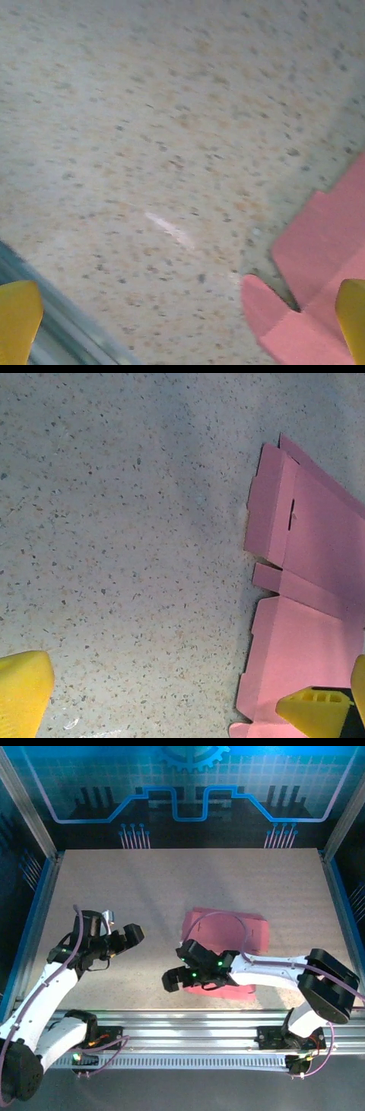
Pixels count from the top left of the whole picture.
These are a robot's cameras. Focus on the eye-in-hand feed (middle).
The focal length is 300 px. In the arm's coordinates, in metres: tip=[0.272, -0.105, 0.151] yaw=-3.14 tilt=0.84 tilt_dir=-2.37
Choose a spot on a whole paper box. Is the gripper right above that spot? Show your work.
Whole paper box: pixel (320, 574)
Spot straight below the gripper: (73, 620)
Offset right in the image ≈ 0.298 m
Offset up in the image ≈ 0.036 m
Image right, in the arm's axes = (cos(yaw), sin(yaw)) = (cos(-3.14), sin(-3.14)) = (-1.000, -0.002)
Image up, in the arm's axes = (-sin(yaw), cos(yaw)) = (0.002, -1.000)
Move = offset right * image right + offset up * image up = 0.298 * (-1.000, -0.002) + 0.036 * (0.002, -1.000) = (-0.298, -0.037) m
New position = tip + move = (0.272, -0.105) + (-0.298, -0.037) = (-0.026, -0.142) m
Distance to move = sqrt((-0.298)^2 + (-0.037)^2) = 0.300 m
Lined up (within 0.02 m)? 0.300 >= 0.02, so no
